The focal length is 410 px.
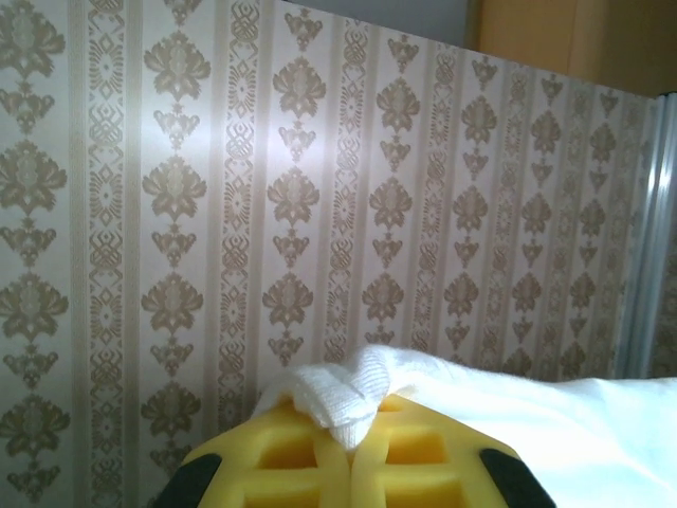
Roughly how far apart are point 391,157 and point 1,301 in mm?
483

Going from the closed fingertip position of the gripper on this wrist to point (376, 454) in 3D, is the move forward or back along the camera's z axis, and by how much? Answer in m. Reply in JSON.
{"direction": "back", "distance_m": 0.029}

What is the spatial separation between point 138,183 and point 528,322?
645mm

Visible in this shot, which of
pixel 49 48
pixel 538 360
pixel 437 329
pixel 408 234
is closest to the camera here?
pixel 49 48

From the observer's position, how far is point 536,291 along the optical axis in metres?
0.718

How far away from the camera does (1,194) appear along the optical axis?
16.10 inches

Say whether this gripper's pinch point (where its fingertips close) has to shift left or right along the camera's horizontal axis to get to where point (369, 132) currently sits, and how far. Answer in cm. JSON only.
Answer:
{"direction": "right", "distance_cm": 3.5}

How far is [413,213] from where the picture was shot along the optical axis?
59.8 centimetres

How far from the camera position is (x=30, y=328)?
17.13 inches

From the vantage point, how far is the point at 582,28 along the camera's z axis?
0.717m

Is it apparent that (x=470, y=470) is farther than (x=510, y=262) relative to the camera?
No

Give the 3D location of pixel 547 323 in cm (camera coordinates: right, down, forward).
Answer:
(37.0, 12.4, 73.9)

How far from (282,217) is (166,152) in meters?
0.153

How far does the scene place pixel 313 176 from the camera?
20.94 inches

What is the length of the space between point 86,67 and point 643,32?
0.931 meters

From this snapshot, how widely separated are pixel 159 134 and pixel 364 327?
1.188ft

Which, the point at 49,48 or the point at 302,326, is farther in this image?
the point at 302,326

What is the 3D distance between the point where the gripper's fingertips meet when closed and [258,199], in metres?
0.441

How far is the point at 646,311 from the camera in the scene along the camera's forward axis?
2.595ft

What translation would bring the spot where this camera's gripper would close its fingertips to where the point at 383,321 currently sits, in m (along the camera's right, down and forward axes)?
(0.059, 0.063, 0.510)

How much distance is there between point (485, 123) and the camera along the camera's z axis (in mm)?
625

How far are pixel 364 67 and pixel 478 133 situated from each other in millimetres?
207

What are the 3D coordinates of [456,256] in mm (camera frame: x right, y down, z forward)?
(177, 3, 639)

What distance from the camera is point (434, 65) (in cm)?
57.8

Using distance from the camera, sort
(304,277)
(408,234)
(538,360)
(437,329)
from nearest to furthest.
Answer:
(304,277)
(408,234)
(437,329)
(538,360)

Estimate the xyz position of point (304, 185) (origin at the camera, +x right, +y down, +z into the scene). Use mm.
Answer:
(-49, -88, 529)

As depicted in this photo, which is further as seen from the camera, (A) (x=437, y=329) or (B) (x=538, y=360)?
(B) (x=538, y=360)
